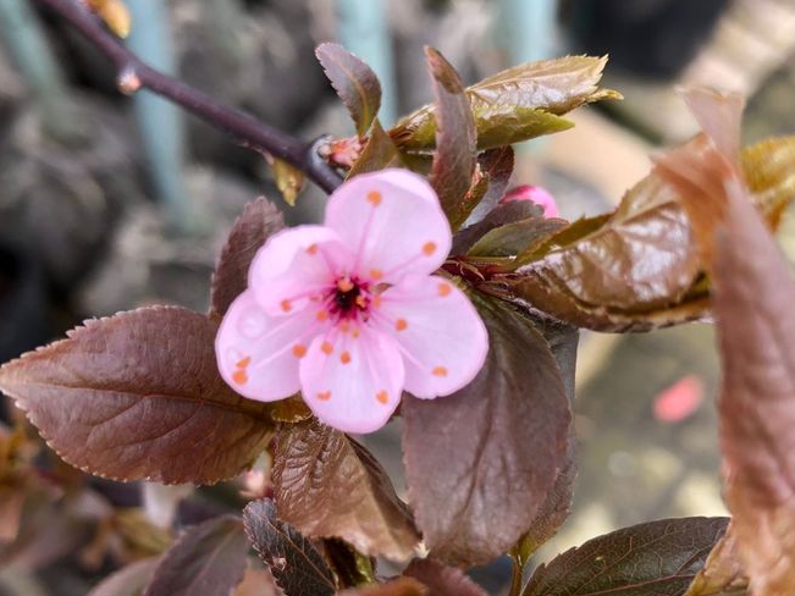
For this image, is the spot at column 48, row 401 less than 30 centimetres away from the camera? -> Yes
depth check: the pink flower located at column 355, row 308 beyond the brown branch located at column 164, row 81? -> No
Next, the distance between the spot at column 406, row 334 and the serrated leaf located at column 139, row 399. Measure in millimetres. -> About 25 millimetres
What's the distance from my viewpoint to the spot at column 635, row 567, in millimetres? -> About 149 millimetres
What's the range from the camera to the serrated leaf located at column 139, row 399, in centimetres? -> About 14.1 centimetres
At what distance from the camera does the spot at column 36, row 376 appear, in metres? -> About 0.138 metres
